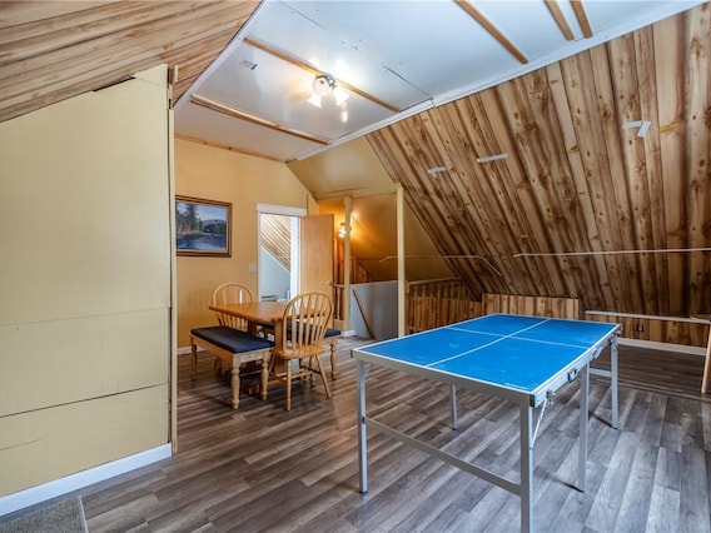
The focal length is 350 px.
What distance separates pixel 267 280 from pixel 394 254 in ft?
11.4

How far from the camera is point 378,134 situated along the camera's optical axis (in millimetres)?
4344

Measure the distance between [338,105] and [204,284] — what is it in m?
3.00

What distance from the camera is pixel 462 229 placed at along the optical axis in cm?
504

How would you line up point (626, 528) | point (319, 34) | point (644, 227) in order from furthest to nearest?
1. point (644, 227)
2. point (319, 34)
3. point (626, 528)

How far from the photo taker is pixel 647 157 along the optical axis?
120 inches

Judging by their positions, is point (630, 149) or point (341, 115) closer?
point (630, 149)

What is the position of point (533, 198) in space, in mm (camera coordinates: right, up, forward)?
(2038, 779, 3947)

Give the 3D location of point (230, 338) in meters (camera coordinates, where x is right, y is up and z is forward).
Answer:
(-1.17, -0.68, 3.29)

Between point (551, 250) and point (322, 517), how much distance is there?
4.19 m

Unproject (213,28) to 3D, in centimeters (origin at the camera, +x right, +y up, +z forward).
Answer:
(-86, 144, 212)

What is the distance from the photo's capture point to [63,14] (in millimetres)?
1187

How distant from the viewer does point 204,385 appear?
3.53 metres

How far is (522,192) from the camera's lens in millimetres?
3943

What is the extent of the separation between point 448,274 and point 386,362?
4961 mm

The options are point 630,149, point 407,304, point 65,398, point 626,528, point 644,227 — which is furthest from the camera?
point 407,304

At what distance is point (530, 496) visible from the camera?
1.30 meters

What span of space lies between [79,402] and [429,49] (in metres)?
3.25

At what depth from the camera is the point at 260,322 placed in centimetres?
319

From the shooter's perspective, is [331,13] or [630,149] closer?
[331,13]

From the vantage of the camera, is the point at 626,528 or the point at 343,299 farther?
the point at 343,299

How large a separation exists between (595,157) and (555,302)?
2.57 metres

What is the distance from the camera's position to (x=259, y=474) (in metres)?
2.09
